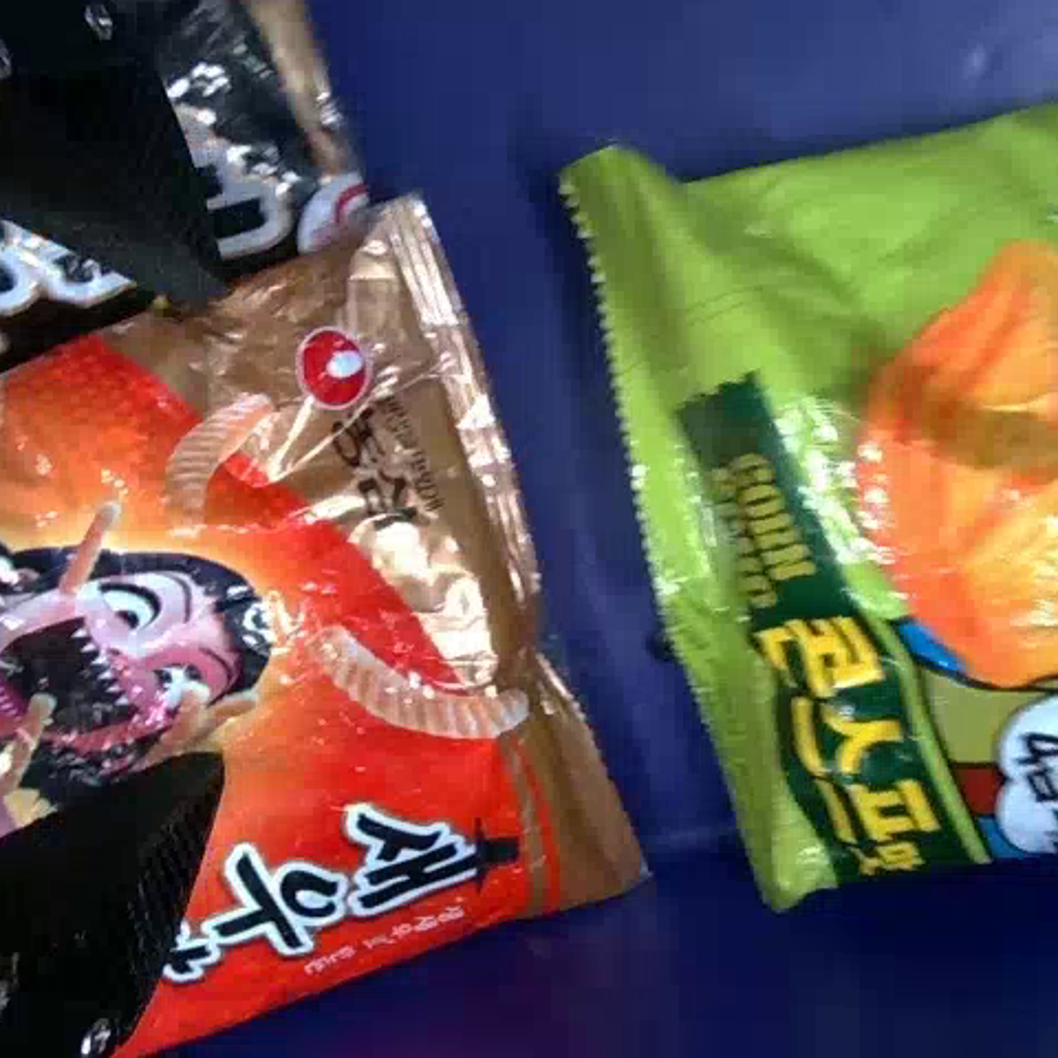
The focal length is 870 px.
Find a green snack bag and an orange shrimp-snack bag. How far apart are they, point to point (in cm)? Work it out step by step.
Green snack bag: at (759, 486), depth ~ 15.9 cm
Orange shrimp-snack bag: at (384, 640), depth ~ 17.3 cm
Gap in the image plane ~ 7.7 cm
Depth gap = 17.3 - 15.9 = 1.4 cm
Straight-line distance = sqrt(gap in the image plane**2 + depth gap**2) = sqrt(7.7**2 + 1.4**2) = 7.8 cm
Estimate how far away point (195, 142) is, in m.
0.15
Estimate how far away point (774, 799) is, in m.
0.19
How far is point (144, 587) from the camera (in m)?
0.16
